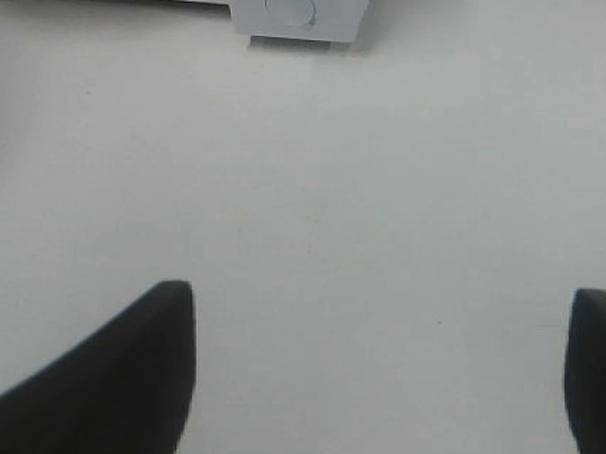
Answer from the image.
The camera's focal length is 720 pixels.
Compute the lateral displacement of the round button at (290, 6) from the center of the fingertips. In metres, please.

0.058 metres left or so.

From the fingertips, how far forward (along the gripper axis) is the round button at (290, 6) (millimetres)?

The round button at (290, 6) is 391 millimetres ahead.

